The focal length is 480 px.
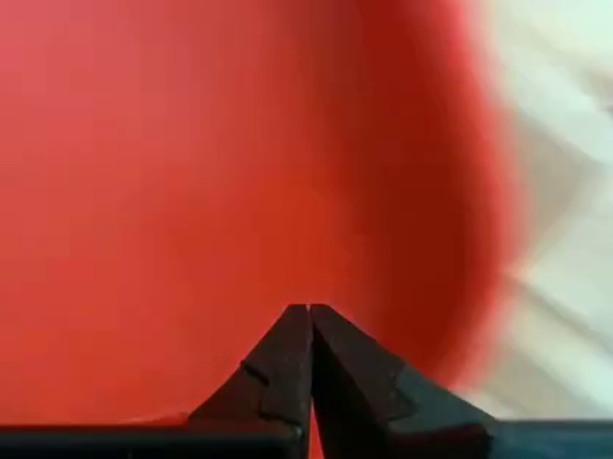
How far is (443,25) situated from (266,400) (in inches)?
3.97

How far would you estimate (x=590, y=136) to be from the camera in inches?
4.94

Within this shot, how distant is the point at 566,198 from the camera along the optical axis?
129 millimetres

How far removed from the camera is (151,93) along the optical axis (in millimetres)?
124

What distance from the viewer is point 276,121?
4.99 inches

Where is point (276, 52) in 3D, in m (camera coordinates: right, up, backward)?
(-0.008, 0.045, -0.123)

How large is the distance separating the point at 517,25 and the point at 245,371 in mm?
103

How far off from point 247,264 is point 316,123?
4.3cm

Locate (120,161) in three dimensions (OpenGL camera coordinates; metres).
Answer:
(-0.051, 0.019, -0.127)

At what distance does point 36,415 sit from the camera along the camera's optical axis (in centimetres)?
14.0

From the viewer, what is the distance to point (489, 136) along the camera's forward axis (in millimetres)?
127

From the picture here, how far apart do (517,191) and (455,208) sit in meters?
0.016

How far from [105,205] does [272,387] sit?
87 mm

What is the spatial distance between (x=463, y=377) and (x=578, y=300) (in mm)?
38

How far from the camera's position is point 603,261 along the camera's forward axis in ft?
0.438

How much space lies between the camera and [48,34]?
12.0 centimetres

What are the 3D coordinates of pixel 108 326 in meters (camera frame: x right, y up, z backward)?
(-0.059, -0.029, -0.136)

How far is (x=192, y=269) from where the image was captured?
13.4cm
